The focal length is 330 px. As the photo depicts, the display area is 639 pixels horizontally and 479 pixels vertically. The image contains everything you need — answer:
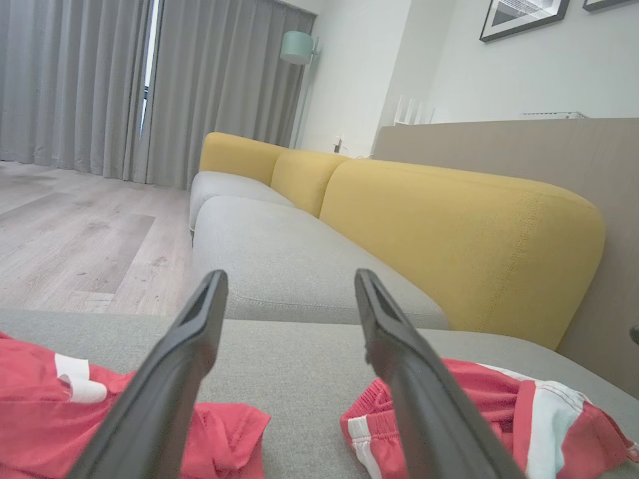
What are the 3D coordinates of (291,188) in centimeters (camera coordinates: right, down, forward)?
(-18.4, -33.4, 216.3)

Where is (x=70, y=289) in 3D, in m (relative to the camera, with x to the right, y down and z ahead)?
(-0.848, 0.170, 1.017)

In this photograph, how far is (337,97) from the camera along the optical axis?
2555 millimetres

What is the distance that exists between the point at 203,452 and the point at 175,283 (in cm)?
120.1

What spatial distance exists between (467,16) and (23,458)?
2300 millimetres

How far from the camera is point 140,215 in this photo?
205.7cm

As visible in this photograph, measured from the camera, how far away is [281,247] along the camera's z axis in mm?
841

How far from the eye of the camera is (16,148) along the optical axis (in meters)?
2.716

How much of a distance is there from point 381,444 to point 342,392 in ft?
0.301

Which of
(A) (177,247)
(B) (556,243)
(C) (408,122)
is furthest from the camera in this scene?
(C) (408,122)

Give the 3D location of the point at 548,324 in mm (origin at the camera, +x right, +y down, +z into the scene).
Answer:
(560, 210, 827)

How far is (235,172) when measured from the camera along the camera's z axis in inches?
105.38

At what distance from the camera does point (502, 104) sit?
152.8 cm

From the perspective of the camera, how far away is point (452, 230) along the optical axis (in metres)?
0.896

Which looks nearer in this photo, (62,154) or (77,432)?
(77,432)

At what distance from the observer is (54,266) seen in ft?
3.727

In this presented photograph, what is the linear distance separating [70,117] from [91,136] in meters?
0.238

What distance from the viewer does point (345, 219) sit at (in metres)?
1.457

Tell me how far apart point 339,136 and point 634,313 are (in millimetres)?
1977

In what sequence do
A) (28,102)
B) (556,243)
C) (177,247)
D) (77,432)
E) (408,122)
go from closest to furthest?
1. (77,432)
2. (556,243)
3. (177,247)
4. (408,122)
5. (28,102)

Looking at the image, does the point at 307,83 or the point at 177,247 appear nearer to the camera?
the point at 177,247

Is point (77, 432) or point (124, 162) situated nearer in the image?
point (77, 432)

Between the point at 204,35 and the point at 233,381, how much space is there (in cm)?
363.3
